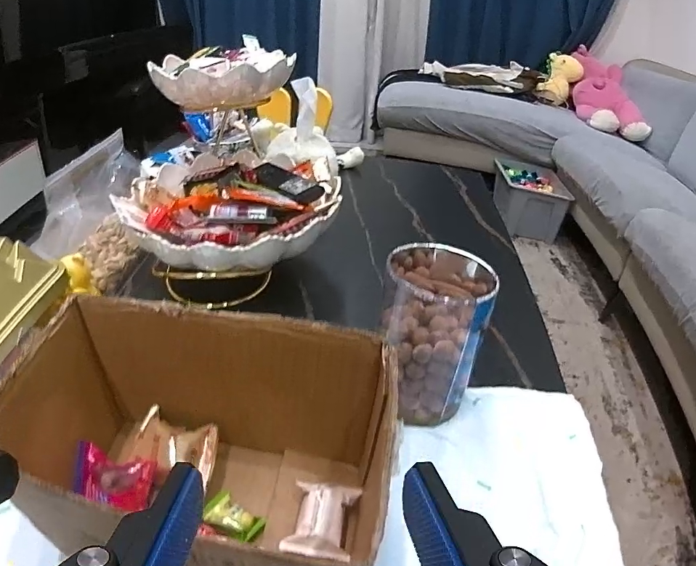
- depth reading for the pale pink packet at (322,516): 277 millimetres
- the spot at (416,188) distance from lens: 880 millimetres
- distance the spot at (570,423) to the pale pink packet at (322,516): 280 millimetres
- the spot at (570,423) depth value: 404 millimetres
- range the spot at (416,188) to the spot at (249,422): 660 millimetres
- depth separation the spot at (249,422) to the spot at (164,100): 1660 millimetres
- depth to the spot at (282,43): 2209 millimetres
- camera range to the spot at (125,357): 310 millimetres
